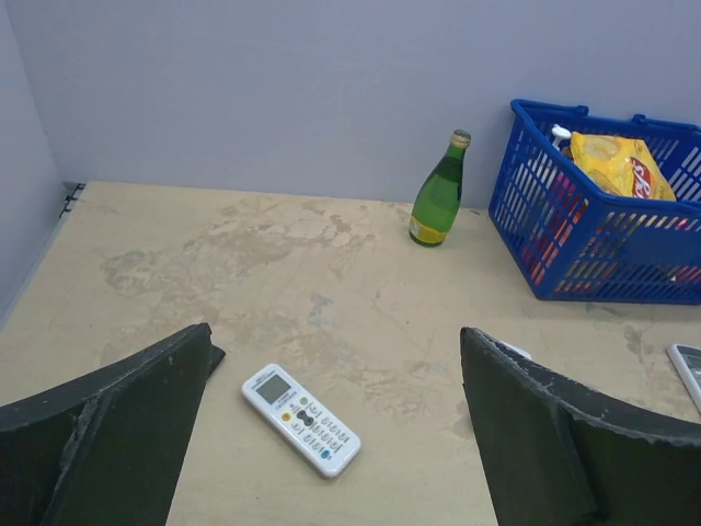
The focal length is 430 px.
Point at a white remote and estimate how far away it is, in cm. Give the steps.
Position in the image: (296, 413)
Edges: (256, 374), (347, 462)
Apparent size = sqrt((347 - 256)^2 + (462 - 374)^2) = 127 px
Physical size ≈ 12.9 cm
Distance = focal length * physical size / apparent size = 430 * 12.9 / 127 = 43.7 cm
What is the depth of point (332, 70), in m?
0.619
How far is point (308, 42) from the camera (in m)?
0.589
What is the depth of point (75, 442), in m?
0.076
